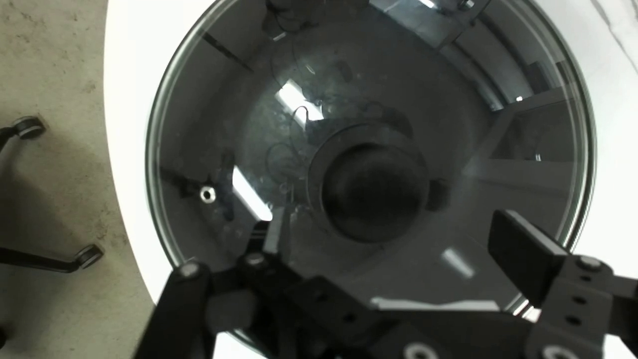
Prompt: Work out how far the surface at (380, 328) is from the camera's viewpoint.
[A] 8.1 centimeters [B] 2.8 centimeters [C] 1.6 centimeters [D] 4.7 centimeters
Response: A

Prompt: distance from the surface at (93, 40) to the surface at (380, 328)?
[A] 90.1 centimeters [B] 131.3 centimeters [C] 42.5 centimeters [D] 61.9 centimeters
Response: B

Prompt: depth from camera for the surface at (517, 334)
[A] 6.0 centimeters [B] 13.0 centimeters [C] 8.8 centimeters
Response: C

Prompt: Tell me the distance from the camera to the surface at (70, 23).
[A] 167.7 centimeters [B] 109.9 centimeters
Response: B

Prompt: Camera-to-surface at (93, 40) range?
[A] 213.8 centimeters [B] 415.6 centimeters [C] 807.9 centimeters [D] 110.0 centimeters
Response: D

Prompt: Estimate depth: the surface at (247, 280).
[A] 5.4 centimeters [B] 10.7 centimeters [C] 7.6 centimeters [D] 3.8 centimeters
Response: B

Prompt: camera to the surface at (31, 338) distance pls
[A] 128.7 centimeters [B] 72.7 centimeters
Response: A

Prompt: Guess how far the surface at (614, 204) is from the lens.
[A] 60.8 centimeters [B] 32.2 centimeters
Response: B

